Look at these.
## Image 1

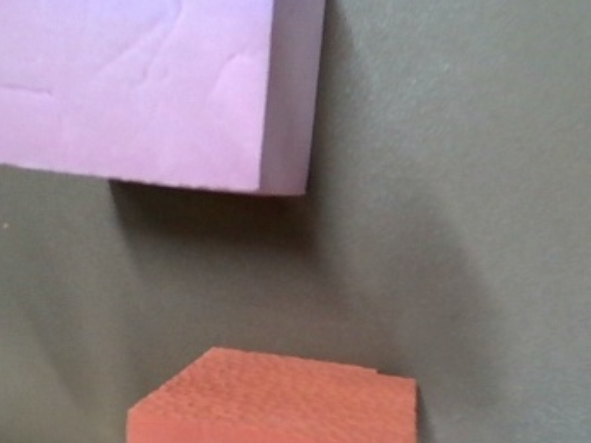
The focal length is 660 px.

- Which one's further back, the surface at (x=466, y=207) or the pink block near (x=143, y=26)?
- The surface at (x=466, y=207)
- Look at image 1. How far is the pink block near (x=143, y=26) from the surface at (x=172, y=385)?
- 0.078 metres
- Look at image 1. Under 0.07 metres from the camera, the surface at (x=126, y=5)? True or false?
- False
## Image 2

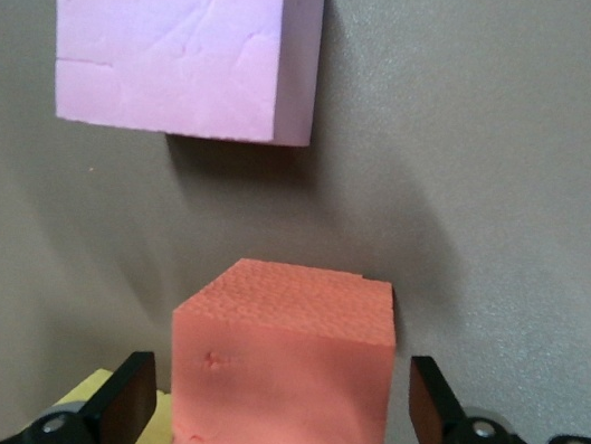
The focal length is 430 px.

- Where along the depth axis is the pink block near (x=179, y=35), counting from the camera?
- 0.105 metres
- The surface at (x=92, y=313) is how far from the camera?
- 0.193 metres
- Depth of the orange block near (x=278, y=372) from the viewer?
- 0.113 metres
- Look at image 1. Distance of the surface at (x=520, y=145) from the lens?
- 0.175 metres
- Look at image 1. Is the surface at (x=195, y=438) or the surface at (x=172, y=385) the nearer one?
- The surface at (x=195, y=438)
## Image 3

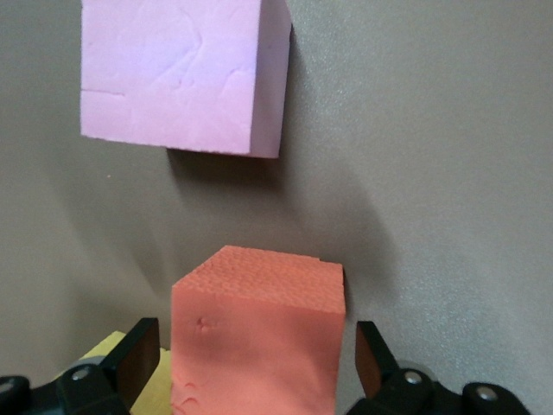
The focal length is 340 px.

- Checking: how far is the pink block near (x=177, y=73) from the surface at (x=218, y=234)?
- 0.088 metres
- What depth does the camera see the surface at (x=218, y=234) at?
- 0.173 metres
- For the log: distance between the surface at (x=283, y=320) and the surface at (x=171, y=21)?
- 0.101 metres
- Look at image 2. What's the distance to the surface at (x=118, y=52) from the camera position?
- 0.109 metres
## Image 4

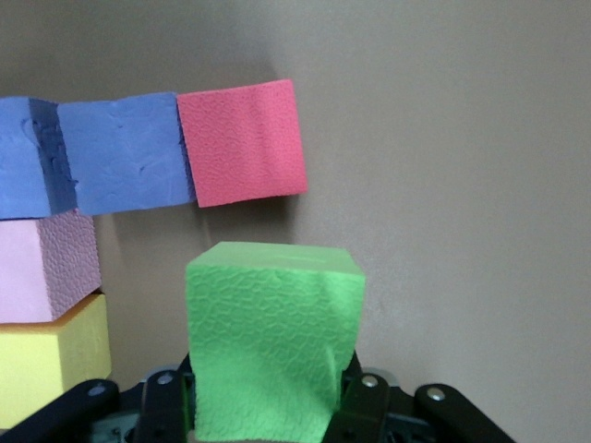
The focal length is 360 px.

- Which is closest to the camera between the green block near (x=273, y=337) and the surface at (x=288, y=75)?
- The green block near (x=273, y=337)
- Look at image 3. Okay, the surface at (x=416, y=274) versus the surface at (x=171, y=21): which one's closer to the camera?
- The surface at (x=171, y=21)
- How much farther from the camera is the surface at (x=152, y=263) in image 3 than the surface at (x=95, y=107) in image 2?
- 0.069 metres
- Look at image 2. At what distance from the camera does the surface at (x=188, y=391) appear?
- 0.119 metres
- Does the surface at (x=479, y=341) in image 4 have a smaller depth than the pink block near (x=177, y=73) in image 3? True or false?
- False
